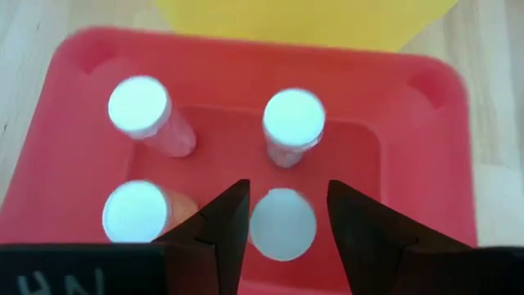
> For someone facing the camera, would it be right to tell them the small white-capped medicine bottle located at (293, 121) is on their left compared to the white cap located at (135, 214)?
yes
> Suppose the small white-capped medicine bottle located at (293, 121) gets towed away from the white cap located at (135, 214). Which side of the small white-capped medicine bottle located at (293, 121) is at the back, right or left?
left
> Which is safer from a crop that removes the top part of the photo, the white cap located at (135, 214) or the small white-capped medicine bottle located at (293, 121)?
the white cap
